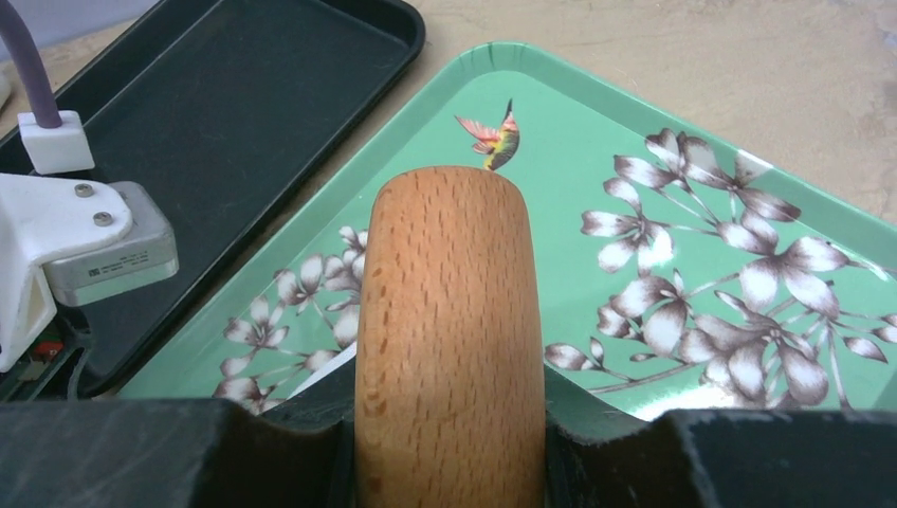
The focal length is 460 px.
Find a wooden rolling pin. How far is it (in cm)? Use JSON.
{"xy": [450, 376], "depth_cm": 7.0}
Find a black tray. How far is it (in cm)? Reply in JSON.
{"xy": [219, 100], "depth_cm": 36.4}
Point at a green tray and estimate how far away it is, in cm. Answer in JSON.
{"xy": [717, 290], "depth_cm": 23.9}
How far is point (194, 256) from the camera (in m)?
0.310
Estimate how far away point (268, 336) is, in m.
0.275
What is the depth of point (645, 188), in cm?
26.9
